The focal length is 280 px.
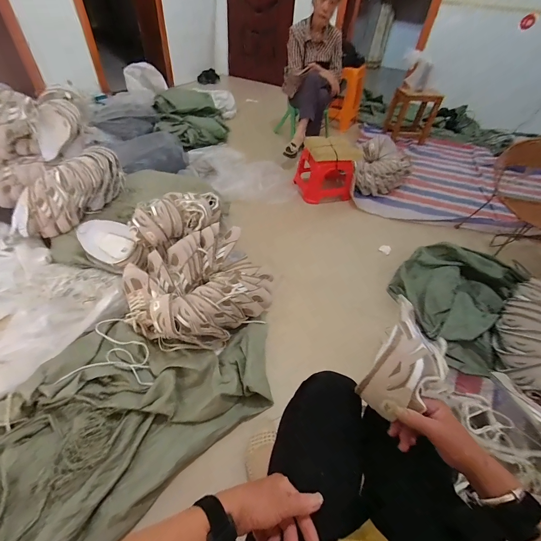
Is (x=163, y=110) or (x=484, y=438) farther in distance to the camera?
(x=163, y=110)

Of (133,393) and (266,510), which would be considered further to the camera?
(133,393)

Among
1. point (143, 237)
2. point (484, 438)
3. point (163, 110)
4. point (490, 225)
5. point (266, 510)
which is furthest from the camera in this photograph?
point (163, 110)

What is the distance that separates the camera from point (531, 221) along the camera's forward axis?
1.133 metres

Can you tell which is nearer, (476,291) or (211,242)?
(211,242)

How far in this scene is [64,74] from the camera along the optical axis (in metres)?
1.988

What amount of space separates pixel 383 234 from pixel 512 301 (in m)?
0.656

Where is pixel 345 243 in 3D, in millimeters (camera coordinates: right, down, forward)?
(442, -158, 1636)

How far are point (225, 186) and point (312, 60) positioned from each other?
3.527 ft

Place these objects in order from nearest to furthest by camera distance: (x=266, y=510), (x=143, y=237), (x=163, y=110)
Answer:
1. (x=266, y=510)
2. (x=143, y=237)
3. (x=163, y=110)

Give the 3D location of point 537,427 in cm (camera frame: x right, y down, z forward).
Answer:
(61.5, 36.1, 63.4)

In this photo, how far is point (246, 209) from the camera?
1623 millimetres

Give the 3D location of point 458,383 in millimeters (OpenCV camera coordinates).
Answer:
(624, 375, 912)

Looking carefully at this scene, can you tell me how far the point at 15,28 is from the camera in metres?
1.702

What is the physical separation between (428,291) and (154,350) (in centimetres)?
104.0

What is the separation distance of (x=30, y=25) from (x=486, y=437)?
3010 millimetres

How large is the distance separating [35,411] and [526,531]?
1.067m

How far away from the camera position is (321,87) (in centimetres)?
178.5

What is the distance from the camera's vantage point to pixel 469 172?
2.241 meters

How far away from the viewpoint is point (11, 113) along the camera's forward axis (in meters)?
1.021

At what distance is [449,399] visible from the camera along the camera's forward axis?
70.7 cm

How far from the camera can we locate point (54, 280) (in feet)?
3.241

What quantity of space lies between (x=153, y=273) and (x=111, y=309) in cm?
19.3
